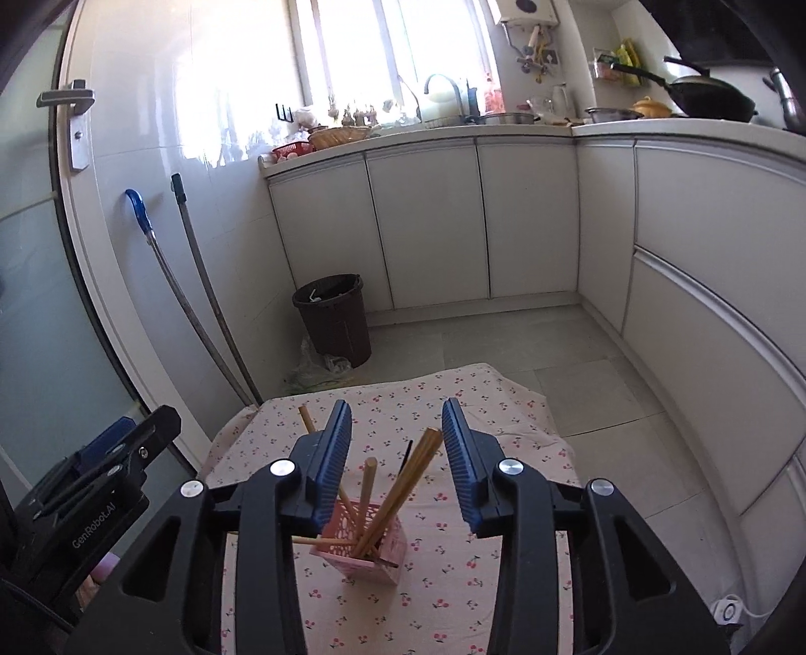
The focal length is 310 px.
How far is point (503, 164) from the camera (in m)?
0.96
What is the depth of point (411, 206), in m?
1.07
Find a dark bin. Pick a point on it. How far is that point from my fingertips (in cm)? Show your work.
Where the fingertips would meet: at (400, 418), depth ≈ 12.9 cm
Dark bin: at (334, 317), depth ≈ 100.6 cm
Ahead = object depth - fingertip depth = 100.6 - 12.9 = 87.7 cm
Right of the fingertips ≈ -20.9 cm
Down from the fingertips ≈ -8.8 cm
Straight-line distance = √(ahead² + right² + down²) = √(87.7² + (-20.9)² + (-8.8)²) = 90.6 cm
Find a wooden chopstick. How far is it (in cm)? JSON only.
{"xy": [371, 465], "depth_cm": 19.0}
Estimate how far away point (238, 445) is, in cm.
51.7
